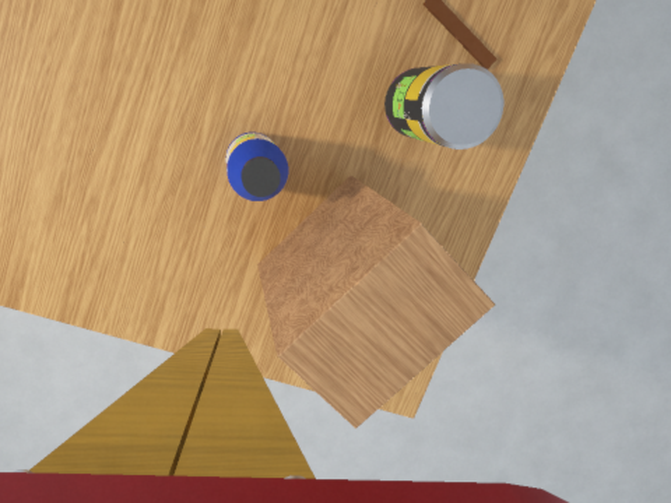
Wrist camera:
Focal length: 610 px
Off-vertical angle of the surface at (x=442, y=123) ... 90°
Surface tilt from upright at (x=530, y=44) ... 90°
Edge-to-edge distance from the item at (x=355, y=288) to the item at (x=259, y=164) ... 54 millimeters
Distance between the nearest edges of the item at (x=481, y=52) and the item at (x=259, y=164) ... 189 millimeters
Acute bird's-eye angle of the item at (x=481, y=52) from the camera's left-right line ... 43°
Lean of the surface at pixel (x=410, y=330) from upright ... 90°
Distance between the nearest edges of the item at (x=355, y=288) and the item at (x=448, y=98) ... 61 millimeters
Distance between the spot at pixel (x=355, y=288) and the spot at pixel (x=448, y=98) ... 179 millimeters
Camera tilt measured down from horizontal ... 71°
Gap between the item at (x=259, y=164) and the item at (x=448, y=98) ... 110 millimeters
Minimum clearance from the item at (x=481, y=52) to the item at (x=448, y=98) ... 34 millimeters
